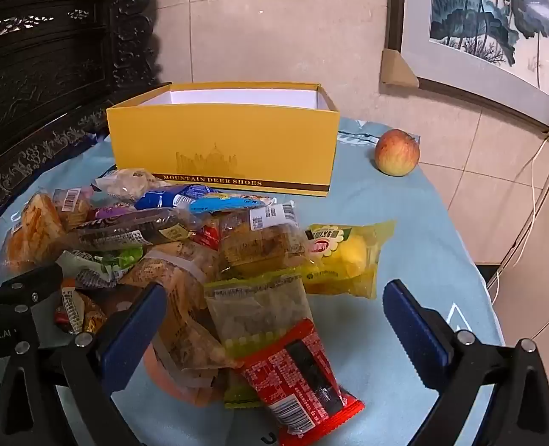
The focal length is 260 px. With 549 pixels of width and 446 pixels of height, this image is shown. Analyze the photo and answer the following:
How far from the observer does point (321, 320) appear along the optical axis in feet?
0.69

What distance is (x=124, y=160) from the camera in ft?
1.11

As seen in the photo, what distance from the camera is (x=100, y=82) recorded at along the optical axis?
47.7 cm

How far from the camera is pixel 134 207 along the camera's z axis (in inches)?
10.96

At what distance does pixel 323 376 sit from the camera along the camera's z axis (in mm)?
143

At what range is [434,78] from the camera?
462mm

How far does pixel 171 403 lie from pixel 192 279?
0.10 m

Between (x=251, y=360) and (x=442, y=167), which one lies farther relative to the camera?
(x=442, y=167)

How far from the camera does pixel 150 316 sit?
9.2 cm

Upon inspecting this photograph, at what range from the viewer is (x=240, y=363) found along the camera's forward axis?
0.14m

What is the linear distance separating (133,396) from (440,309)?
0.28m

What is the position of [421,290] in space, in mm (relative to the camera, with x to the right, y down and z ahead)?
(146, 69, 225)

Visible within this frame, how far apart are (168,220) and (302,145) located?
0.610ft

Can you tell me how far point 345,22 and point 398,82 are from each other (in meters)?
0.19

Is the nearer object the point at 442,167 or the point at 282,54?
the point at 282,54

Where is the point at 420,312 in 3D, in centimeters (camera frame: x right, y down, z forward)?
(5.2, 3.3, 7.9)

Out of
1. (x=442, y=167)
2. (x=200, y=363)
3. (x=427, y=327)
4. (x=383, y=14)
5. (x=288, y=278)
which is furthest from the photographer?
(x=442, y=167)

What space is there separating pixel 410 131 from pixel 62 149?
815 millimetres

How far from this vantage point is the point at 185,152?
0.32 meters

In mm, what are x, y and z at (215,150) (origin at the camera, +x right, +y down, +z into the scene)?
(-76, -92, 318)

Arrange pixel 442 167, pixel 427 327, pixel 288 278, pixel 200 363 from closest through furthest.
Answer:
pixel 427 327 < pixel 200 363 < pixel 288 278 < pixel 442 167

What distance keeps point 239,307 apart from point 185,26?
2.155 feet

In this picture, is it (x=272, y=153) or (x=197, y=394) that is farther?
(x=272, y=153)
